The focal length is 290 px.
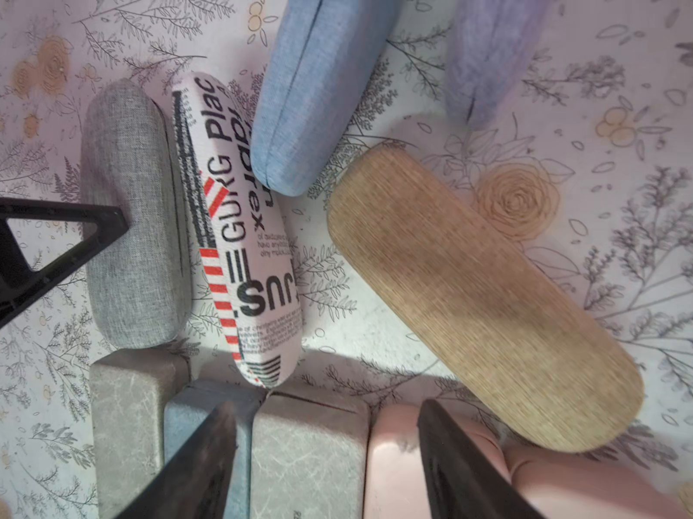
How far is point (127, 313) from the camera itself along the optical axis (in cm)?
17.9

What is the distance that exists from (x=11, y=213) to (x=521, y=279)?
248 millimetres

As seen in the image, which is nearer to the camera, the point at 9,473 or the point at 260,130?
the point at 260,130

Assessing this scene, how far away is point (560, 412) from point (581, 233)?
0.087 metres

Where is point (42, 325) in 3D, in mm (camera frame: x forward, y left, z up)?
(217, 245, -49)

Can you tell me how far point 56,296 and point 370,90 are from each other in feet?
0.894

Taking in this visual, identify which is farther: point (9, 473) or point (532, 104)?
point (9, 473)

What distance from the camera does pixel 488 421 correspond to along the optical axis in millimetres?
181

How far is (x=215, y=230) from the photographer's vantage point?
5.61 inches

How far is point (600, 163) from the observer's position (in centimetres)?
16.1

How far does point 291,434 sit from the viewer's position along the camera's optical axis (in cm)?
15.9

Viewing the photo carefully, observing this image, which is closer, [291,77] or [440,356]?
[291,77]

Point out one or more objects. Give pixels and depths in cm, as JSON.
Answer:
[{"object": "tan woven case", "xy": [481, 293], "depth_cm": 14.4}, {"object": "newsprint case", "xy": [248, 233], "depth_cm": 14.7}, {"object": "lilac case", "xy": [490, 58], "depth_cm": 11.5}, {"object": "blue fabric case", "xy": [315, 90], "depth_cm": 13.3}]

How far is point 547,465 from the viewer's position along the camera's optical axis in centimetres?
16.4

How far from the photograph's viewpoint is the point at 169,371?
19.5 cm

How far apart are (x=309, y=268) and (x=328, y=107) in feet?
0.286

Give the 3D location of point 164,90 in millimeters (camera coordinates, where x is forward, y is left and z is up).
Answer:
(182, 120, 104)

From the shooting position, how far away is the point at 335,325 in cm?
18.5
